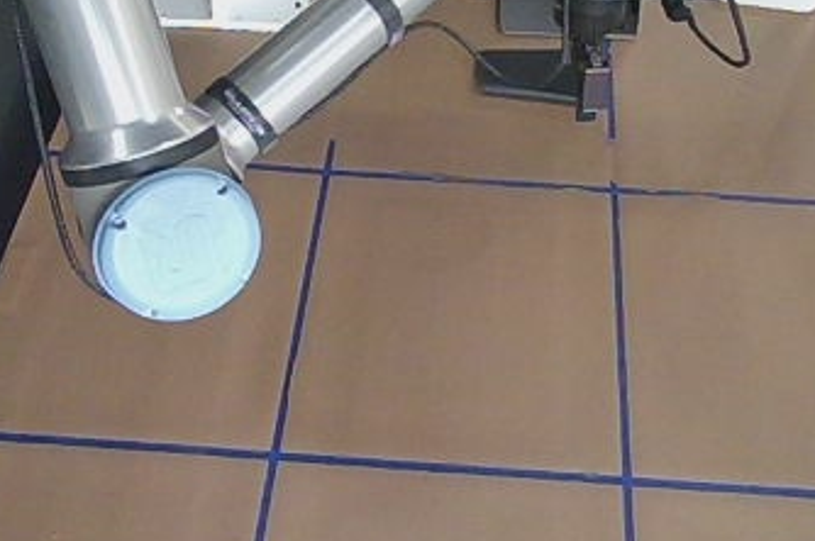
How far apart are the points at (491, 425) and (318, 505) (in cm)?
21.4
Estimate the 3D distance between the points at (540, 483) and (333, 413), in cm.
25.2
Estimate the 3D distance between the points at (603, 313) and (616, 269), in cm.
6.7
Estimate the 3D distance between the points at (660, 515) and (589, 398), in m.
0.151
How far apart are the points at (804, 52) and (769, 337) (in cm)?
51.2
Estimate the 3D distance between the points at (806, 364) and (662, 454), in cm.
22.1
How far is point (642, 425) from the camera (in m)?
1.048
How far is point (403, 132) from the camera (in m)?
1.297
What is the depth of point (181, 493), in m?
1.001
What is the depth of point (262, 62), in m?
0.816
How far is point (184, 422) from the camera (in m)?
1.049
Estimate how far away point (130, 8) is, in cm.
62.0
